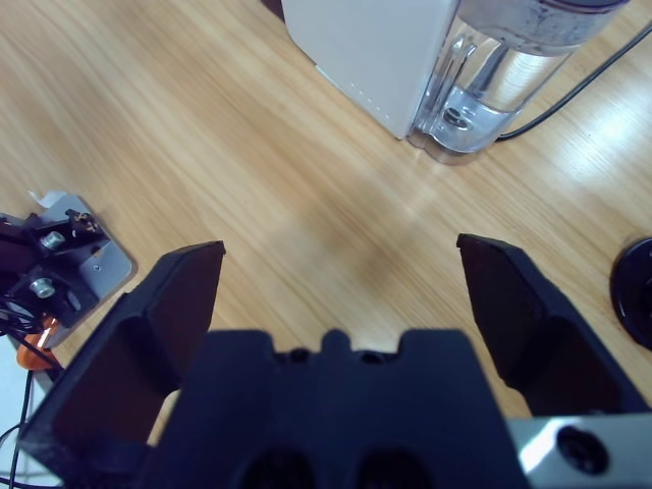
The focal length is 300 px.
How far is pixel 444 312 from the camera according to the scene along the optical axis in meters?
0.275

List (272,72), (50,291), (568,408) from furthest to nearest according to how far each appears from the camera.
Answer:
(272,72), (50,291), (568,408)

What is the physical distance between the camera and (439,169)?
0.302 metres

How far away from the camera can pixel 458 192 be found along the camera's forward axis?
29.7 cm

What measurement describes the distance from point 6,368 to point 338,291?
0.322m

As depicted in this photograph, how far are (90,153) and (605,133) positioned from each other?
1.756 feet

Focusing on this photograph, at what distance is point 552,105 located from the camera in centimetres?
31.3

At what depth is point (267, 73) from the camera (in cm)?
32.5

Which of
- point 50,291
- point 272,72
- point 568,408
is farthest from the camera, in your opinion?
point 272,72

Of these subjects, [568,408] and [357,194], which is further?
[357,194]

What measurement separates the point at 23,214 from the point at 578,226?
55.0cm

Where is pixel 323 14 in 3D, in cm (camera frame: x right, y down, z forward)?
(-0.9, -20.8, 25.6)

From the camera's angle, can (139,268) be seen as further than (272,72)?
No

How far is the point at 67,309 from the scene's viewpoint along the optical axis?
265 millimetres

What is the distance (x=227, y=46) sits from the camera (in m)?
0.333

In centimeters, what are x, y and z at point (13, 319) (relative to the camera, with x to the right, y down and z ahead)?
(-26.8, 5.1, 24.4)

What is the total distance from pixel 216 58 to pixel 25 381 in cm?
37.3

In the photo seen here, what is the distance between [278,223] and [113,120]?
213 millimetres

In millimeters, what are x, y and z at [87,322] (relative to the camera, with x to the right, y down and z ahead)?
(-229, 59, 277)

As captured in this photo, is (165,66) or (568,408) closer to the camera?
(568,408)

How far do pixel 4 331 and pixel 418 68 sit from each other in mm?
388

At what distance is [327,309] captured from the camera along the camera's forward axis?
27.7 cm

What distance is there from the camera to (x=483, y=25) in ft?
0.548
